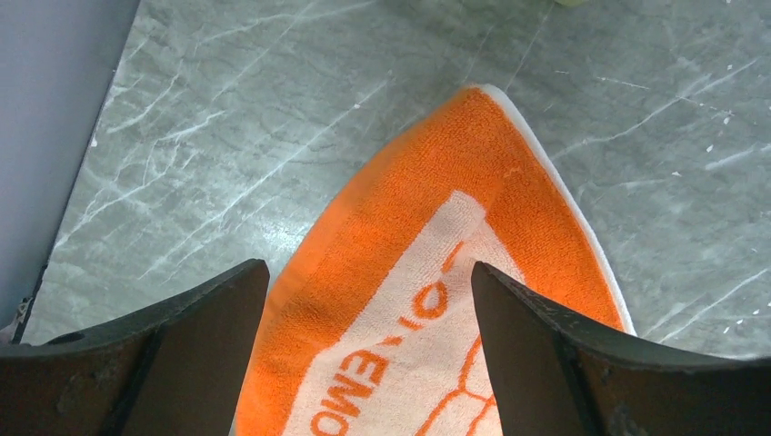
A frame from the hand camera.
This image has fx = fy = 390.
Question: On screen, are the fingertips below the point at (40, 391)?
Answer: No.

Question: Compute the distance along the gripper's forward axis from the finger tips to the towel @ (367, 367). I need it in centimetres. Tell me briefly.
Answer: Roughly 0.8 centimeters ahead of the tips.

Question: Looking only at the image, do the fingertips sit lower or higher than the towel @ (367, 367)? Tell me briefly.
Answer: The fingertips are higher in the image.

